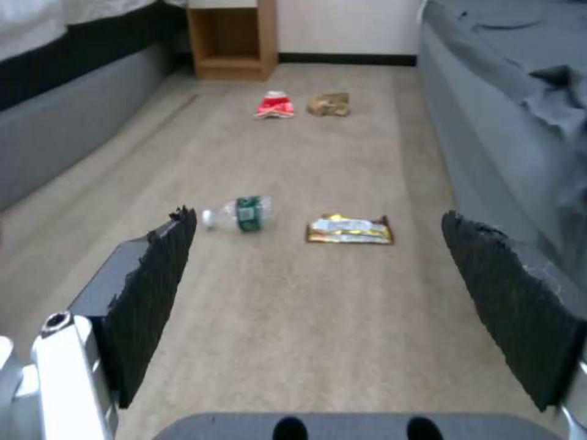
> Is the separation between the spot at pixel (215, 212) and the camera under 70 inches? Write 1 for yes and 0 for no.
1
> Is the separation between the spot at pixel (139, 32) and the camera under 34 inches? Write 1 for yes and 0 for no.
0
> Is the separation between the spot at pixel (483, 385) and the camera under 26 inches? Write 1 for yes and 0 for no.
1
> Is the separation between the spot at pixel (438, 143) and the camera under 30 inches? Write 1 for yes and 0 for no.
0
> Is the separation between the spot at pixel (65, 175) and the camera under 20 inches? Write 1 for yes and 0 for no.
0
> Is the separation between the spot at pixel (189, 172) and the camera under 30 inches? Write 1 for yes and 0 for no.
0
